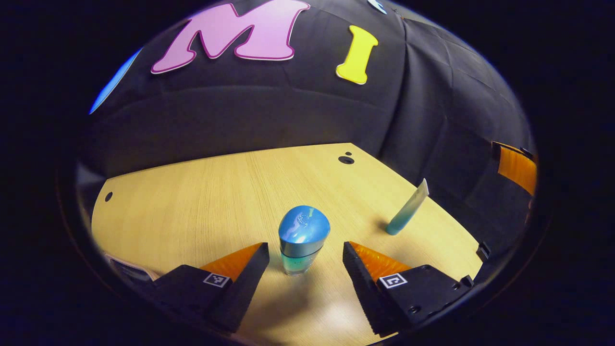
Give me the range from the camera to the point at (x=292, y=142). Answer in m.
about 0.503 meters
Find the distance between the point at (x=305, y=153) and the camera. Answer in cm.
about 50.2 centimeters
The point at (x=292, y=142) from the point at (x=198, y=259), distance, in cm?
about 45.5 centimeters
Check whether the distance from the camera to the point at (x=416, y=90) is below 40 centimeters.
no
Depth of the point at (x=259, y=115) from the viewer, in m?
about 0.371 meters
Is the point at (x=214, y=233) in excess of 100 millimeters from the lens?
yes
